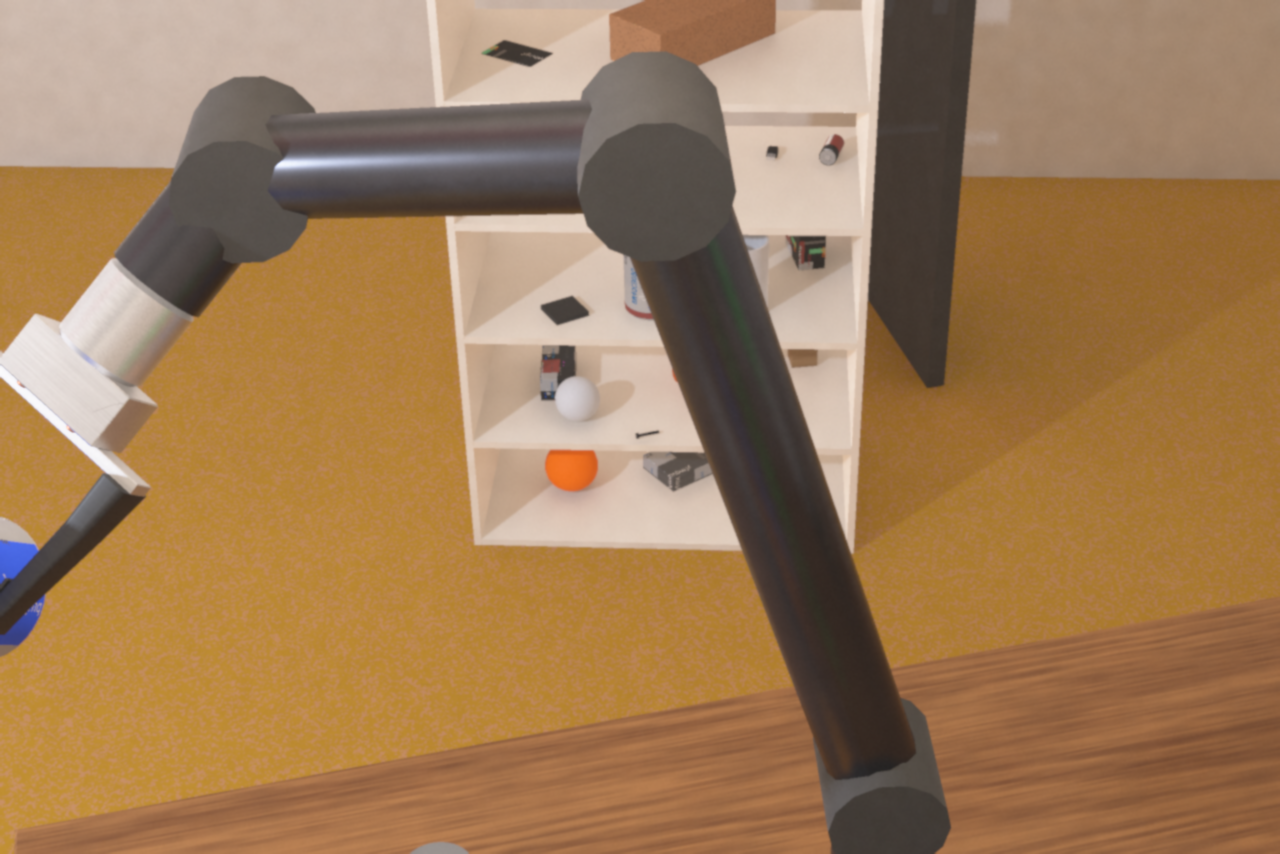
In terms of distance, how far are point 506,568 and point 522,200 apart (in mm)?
2111

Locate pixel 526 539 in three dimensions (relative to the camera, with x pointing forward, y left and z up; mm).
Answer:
(2939, 173, -172)

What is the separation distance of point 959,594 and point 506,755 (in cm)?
166.3

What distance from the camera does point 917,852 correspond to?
1.001 metres

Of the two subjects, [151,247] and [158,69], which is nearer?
[151,247]

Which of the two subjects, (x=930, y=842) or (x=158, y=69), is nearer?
(x=930, y=842)

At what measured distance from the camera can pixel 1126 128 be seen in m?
3.823

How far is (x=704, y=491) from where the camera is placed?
3.030 meters

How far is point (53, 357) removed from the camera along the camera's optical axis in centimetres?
89.6

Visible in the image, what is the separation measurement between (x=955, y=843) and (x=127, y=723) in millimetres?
1711

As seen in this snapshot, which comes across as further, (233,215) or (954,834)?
(954,834)

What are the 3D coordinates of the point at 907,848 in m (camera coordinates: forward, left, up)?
(0.999, -0.139, -0.219)

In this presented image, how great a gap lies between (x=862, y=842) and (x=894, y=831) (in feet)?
0.058

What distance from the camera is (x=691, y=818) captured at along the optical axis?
3.977 feet

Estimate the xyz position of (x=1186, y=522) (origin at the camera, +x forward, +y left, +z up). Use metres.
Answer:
(2.958, -0.839, -0.147)

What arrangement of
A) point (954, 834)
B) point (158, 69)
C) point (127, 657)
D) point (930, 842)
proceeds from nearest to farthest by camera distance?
1. point (930, 842)
2. point (954, 834)
3. point (127, 657)
4. point (158, 69)

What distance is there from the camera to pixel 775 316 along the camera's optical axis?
276.2 centimetres

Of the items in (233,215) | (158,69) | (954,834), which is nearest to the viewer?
(233,215)

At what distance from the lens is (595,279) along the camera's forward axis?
112.53 inches

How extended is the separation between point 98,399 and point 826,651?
364 mm

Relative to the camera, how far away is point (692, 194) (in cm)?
77.6

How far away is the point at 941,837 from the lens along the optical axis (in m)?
0.995

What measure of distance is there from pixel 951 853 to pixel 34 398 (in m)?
0.617
